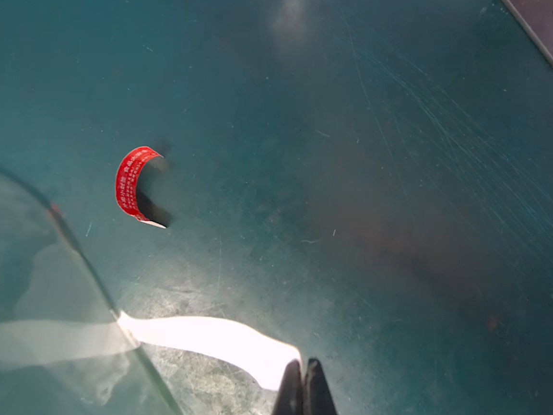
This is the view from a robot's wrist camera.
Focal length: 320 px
Farther one, pixel (397, 292) or pixel (133, 311)?
pixel (133, 311)

Farther one, the curled red scrap near (127, 183) or pixel (547, 266)?
curled red scrap near (127, 183)

Farther one, pixel (41, 12) or pixel (373, 181)?
pixel (41, 12)

Please report the distance between the lens and the white label near (215, 336). Use metres. Just the number.
0.214

Determine whether pixel (374, 252) is positioned at a distance of less than 0.3 metres from the camera.
Yes.

How far away does pixel (389, 84) sit from the point where this was shot, in metres? Just the number.
0.220

